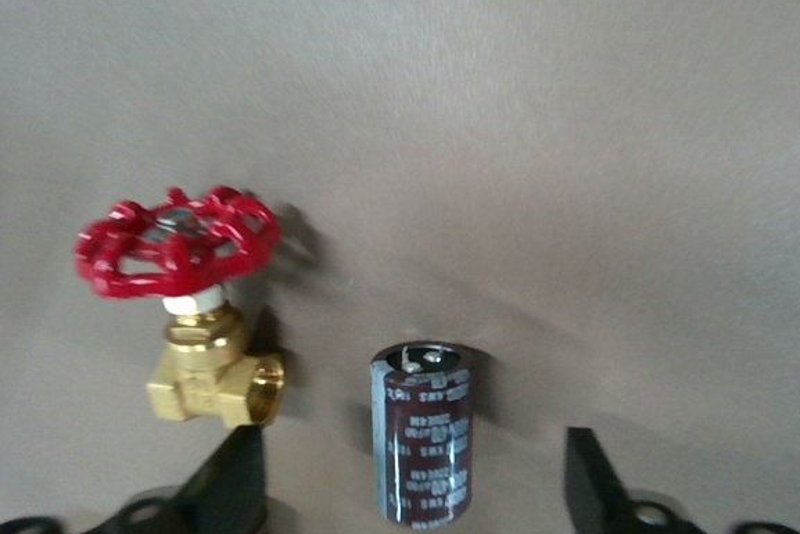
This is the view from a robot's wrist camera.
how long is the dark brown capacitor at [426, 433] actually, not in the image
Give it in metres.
0.053 metres
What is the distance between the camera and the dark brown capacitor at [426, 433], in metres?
0.146 metres
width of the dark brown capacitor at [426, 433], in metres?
0.029 metres
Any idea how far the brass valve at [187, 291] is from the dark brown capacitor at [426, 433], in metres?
0.072 metres
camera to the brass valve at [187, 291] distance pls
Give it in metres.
0.132 metres
